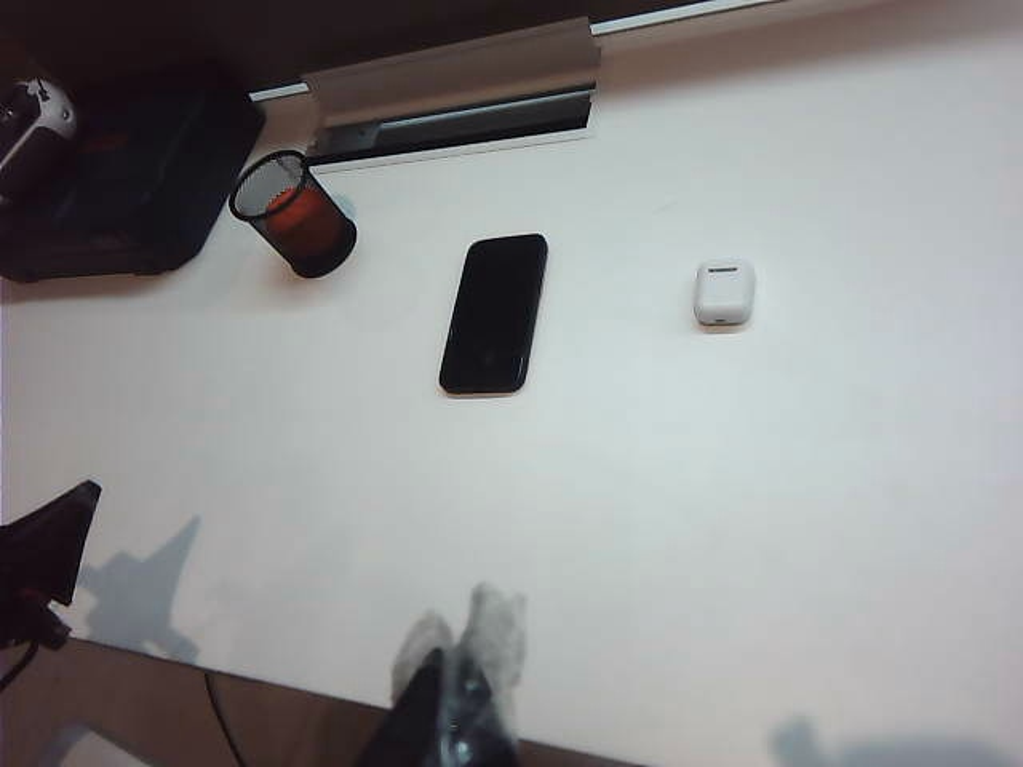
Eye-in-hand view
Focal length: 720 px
Operator: Next, the distance between the phone @ (494, 312) and the desktop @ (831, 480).
A: 31.2 cm
B: 62.9 cm
Robot: A
Operator: Estimate the wireless headphone case's real width, not how big it looks in the image.
A: 4.6 cm
B: 8.5 cm
C: 1.3 cm
D: 2.5 cm
Robot: A
Operator: Camera-to-phone range?
A: 65.3 cm
B: 37.8 cm
C: 21.8 cm
D: 112.9 cm
Robot: A
